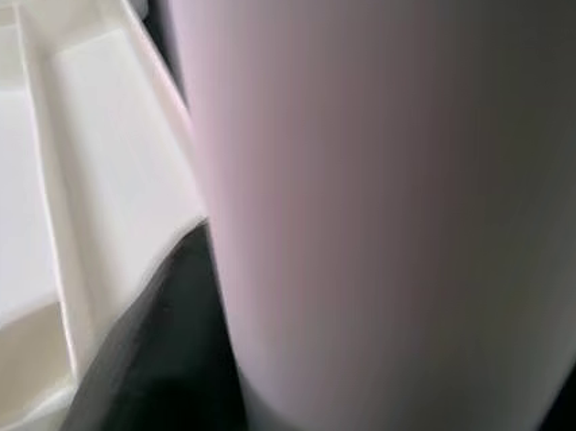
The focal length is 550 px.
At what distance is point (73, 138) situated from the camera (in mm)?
213

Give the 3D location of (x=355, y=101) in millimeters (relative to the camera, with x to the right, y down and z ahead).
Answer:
(6, -9, 44)

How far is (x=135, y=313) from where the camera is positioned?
2.56 inches

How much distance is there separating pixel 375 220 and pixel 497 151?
1.3cm

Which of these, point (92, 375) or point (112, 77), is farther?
point (112, 77)

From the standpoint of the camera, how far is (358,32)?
4.1 centimetres

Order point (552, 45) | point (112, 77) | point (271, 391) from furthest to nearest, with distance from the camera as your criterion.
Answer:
point (112, 77) → point (271, 391) → point (552, 45)

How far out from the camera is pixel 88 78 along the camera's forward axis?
0.25 metres

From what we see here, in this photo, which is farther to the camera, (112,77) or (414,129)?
(112,77)

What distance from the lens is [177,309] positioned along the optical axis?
6.2cm

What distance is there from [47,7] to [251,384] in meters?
0.30

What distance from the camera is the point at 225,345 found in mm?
62

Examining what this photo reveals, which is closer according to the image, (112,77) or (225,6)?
(225,6)

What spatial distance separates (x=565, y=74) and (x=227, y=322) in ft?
0.14

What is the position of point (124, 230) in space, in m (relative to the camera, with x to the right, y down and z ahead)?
(-0.050, 0.004, 0.172)

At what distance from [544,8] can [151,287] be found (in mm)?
53

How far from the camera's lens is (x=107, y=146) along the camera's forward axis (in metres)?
0.21

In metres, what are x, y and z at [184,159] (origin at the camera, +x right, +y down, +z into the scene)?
(-0.038, -0.021, 0.200)

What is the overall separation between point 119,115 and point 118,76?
35mm

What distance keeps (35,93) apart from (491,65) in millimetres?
230

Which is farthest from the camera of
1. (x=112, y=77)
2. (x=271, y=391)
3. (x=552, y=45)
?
(x=112, y=77)

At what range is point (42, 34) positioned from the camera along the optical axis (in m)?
0.28

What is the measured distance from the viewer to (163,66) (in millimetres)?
248
